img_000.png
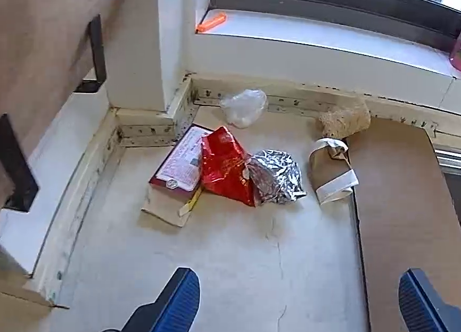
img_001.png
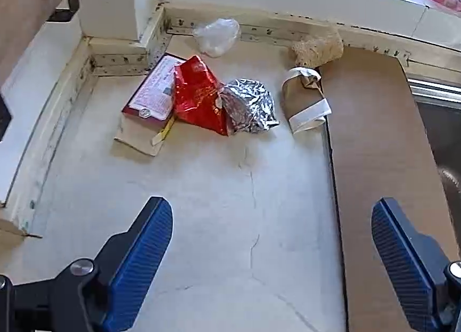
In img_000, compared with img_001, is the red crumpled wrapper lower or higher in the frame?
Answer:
Lower.
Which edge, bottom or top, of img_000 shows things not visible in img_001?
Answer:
Top.
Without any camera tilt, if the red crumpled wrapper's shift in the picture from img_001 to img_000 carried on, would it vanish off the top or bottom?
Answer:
Bottom.
